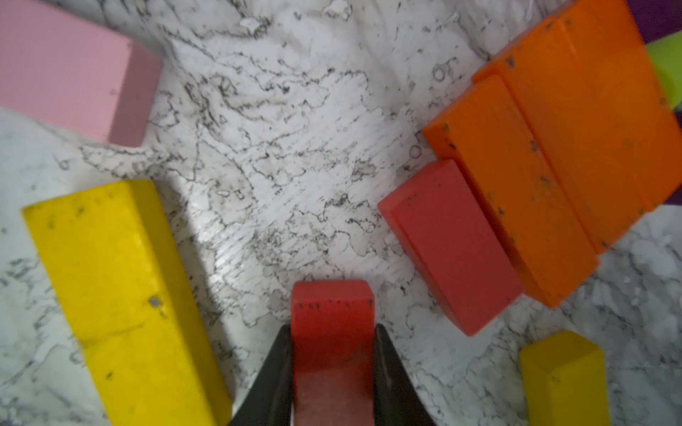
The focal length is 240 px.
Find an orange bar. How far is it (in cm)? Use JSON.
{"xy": [479, 134], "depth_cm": 8.7}
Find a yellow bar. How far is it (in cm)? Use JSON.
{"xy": [100, 231], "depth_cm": 7.0}
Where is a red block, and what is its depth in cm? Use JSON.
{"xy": [432, 212], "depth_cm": 8.6}
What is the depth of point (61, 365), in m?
0.086
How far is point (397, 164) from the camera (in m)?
0.099
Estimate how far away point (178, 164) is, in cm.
8.6
